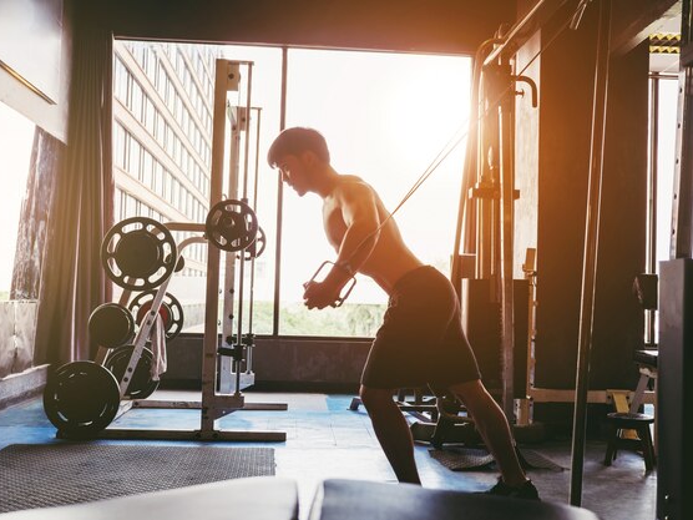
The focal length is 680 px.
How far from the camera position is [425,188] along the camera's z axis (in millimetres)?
5864

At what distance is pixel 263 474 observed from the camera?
299 centimetres

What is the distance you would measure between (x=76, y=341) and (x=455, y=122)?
369 centimetres

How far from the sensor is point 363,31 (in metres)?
5.89

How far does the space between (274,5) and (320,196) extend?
3979mm

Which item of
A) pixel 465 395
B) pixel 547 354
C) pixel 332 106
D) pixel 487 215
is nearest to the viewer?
pixel 465 395

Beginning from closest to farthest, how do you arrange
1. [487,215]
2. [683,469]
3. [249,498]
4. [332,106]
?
1. [249,498]
2. [683,469]
3. [487,215]
4. [332,106]

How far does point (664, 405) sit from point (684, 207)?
528 mm

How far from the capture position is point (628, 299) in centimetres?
445

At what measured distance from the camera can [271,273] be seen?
5945 millimetres

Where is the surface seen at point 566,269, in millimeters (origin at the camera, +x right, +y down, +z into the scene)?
(1475, 67, 4507)

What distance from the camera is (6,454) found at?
11.1 ft

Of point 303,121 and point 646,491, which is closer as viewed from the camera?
point 646,491

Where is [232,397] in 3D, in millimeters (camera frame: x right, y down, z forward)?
(-674, 811, 4008)

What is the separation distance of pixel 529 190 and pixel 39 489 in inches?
139

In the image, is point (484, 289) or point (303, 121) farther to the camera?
point (303, 121)

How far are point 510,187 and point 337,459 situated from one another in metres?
1.64

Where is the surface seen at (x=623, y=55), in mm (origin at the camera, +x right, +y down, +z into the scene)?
(1874, -1381, 4536)

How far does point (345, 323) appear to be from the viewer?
20.0ft

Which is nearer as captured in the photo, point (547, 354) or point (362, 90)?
point (547, 354)

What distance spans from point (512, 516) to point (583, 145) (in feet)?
14.1

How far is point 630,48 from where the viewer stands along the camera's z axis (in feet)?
14.4

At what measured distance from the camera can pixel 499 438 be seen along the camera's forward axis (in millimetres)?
2246
